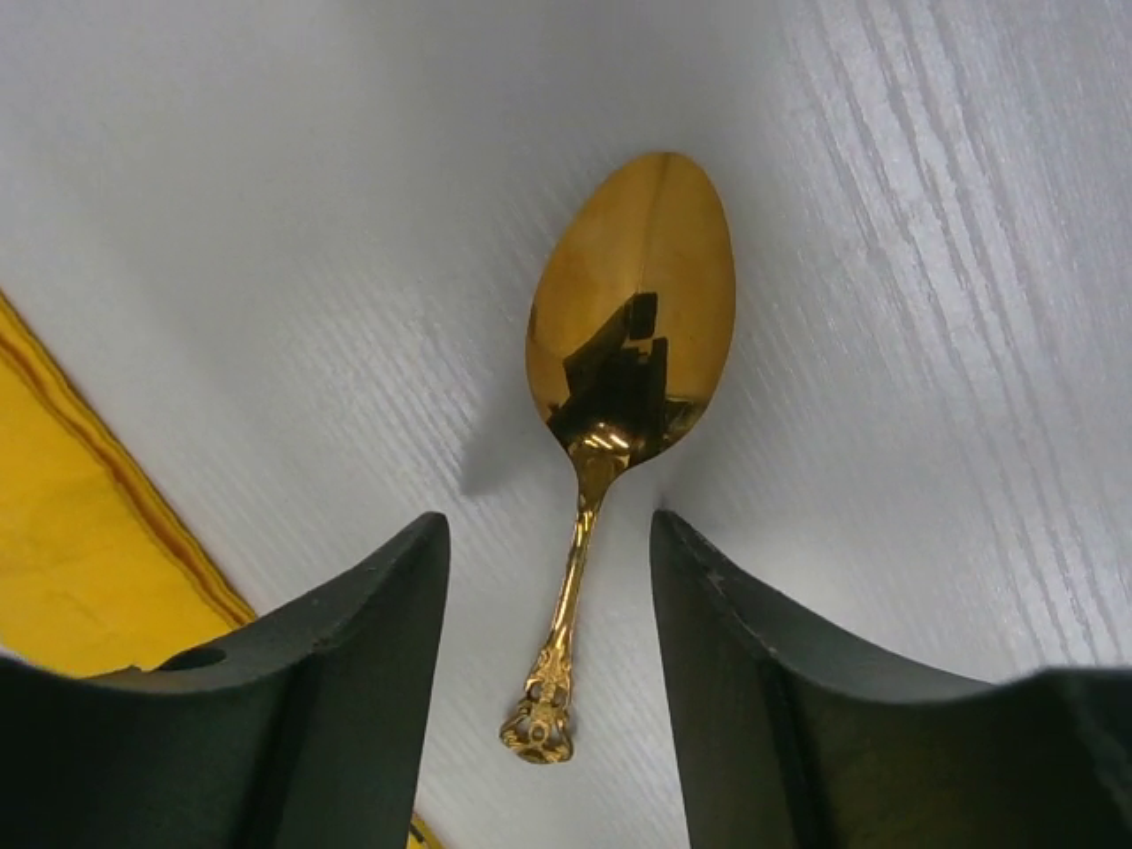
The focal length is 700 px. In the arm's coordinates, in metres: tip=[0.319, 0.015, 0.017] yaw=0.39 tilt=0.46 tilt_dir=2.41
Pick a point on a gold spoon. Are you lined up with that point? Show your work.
Gold spoon: pixel (632, 310)
Spot straight below the gripper: (553, 512)
Error right in the picture: about 0.016 m
Error up in the picture: about 0.051 m
Picture right, in the arm's axes = (cos(yaw), sin(yaw)) = (cos(0.39), sin(0.39)) = (0.925, 0.380)
Picture up, in the arm's axes = (-sin(yaw), cos(yaw)) = (-0.380, 0.925)
Move = error right * picture right + error up * picture up = 0.016 * (0.925, 0.380) + 0.051 * (-0.380, 0.925) = (-0.005, 0.053) m
Goal = tip + move = (0.319, 0.015) + (-0.005, 0.053) = (0.314, 0.068) m
Distance to move = sqrt((-0.005)^2 + 0.053^2) = 0.053 m
Lined up (within 0.02 m)? 0.053 >= 0.02, so no
